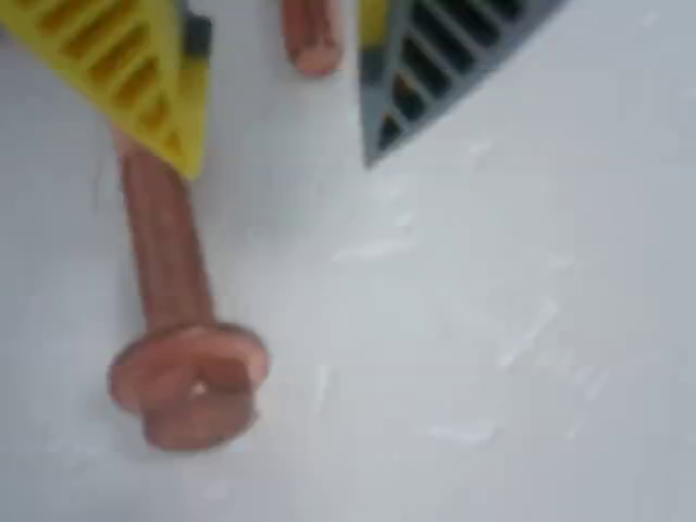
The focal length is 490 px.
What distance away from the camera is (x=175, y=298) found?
124 millimetres

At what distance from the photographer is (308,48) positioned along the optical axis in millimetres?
128

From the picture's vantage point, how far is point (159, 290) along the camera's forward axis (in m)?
0.124

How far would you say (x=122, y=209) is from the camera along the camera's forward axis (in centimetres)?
14.2

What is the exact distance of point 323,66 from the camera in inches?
5.34

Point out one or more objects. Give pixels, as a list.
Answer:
- white sheet (523,326)

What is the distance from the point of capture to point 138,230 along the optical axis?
12.8cm

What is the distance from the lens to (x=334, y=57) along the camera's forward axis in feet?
0.438

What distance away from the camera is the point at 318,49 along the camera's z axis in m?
0.128
